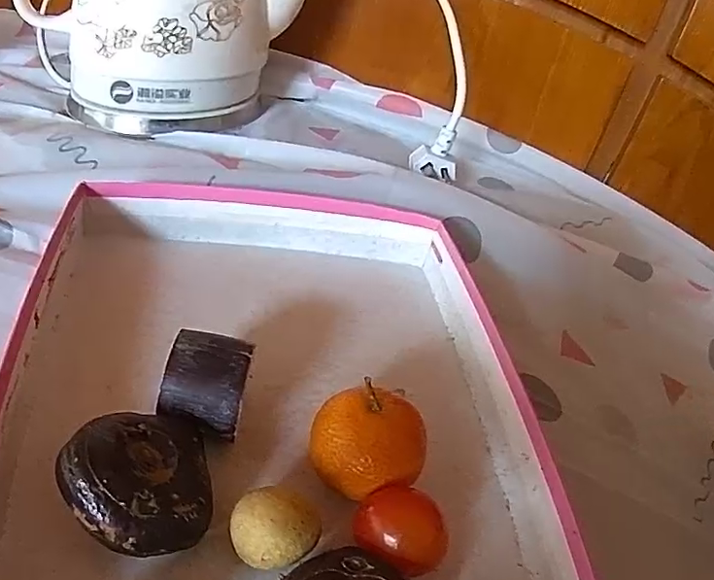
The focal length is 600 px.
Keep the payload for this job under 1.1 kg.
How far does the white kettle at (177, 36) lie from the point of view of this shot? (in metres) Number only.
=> 0.35
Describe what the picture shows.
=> A white tray with a pink rim holds an orange citrus fruit, a shiny red fruit, a small tan one and some dark pieces, on a table covered with a patterned cloth near a floral kettle.
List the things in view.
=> Kettle, cord with plug, pink-rimmed tray, orange citrus fruit, red tomato-like fruit, round tan fruit, dark lumpy items, dark cylindrical piece, patterned tablecloth
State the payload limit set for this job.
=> The payload limit for this job is 1.1 kg.
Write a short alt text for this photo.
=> Several pieces of produce sit in a pink-rimmed white tray on a table, with a white kettle behind it.
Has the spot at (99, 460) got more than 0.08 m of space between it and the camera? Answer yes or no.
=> Yes
